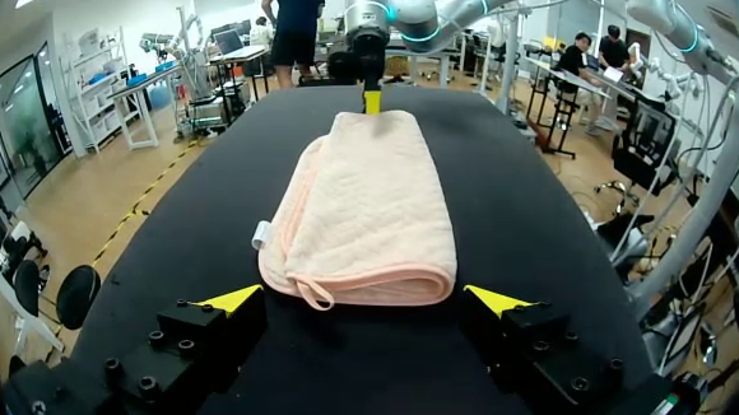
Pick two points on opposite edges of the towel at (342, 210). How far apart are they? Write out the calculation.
Real size ≈ 19.7 cm
Endpoints: (275, 214), (445, 206)
Apparent size = √((445 - 275)² + (214 - 206)²) = 170 px
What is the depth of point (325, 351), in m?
0.19
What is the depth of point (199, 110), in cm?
219.1
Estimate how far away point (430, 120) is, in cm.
55.5
